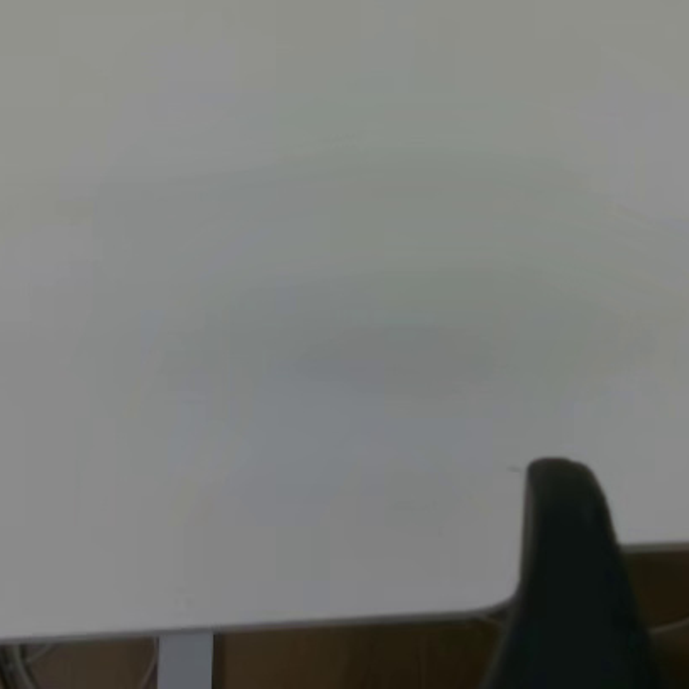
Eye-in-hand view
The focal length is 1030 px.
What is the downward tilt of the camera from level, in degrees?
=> 68
